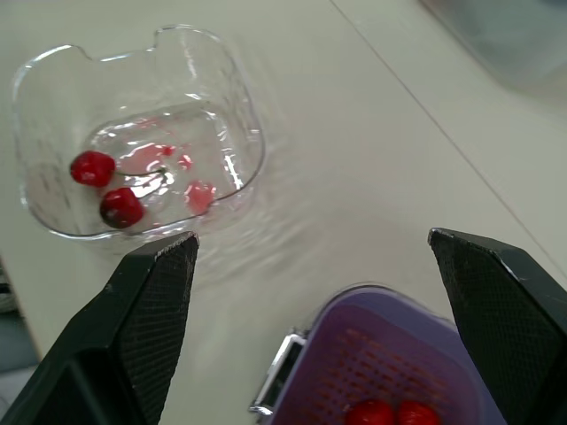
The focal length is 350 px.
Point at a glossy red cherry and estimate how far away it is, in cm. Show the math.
Pixel: (93, 167)
Edges: (88, 184), (96, 152)
Span in pixels = sqrt((96 - 88)^2 + (184 - 152)^2) = 33 px
Real span ≈ 2.7 cm
Distance = focal length * real span / span in pixels = 350 * 2.7 / 33 = 28.6 cm
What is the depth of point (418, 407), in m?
0.23
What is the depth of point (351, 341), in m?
0.24
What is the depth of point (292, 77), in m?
0.34
